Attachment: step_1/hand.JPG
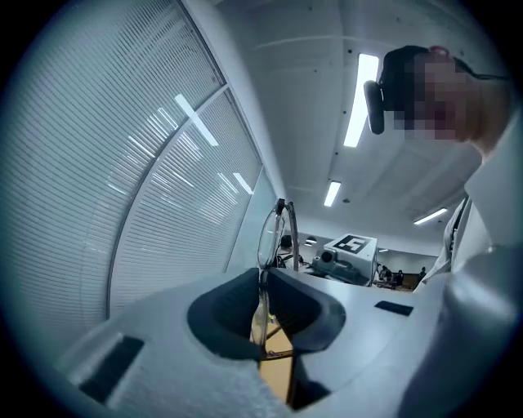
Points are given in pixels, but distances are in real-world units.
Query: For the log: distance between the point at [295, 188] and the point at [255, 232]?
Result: Around 2.39 m
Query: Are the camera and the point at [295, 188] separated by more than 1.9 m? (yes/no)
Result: Yes
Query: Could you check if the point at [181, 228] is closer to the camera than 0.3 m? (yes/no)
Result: No
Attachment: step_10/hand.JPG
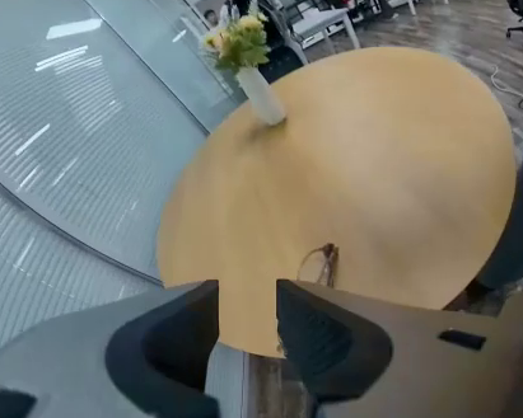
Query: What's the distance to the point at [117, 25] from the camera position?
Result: Around 0.72 m
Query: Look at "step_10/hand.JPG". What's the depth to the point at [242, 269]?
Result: Around 0.32 m
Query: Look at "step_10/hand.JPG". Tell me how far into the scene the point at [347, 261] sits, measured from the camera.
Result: Around 0.23 m
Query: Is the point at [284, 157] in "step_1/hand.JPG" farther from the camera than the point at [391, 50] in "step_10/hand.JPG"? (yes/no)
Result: Yes
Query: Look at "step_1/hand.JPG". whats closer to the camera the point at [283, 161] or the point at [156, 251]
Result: The point at [156, 251]
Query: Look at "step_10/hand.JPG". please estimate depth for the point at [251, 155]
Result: Around 0.52 m
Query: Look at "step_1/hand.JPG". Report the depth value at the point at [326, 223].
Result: Around 4.05 m
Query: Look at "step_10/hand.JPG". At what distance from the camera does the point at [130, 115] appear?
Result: Around 0.75 m
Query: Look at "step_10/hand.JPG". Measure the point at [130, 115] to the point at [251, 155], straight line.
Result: Around 0.72 m
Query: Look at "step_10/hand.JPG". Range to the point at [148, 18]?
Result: Around 1.03 m
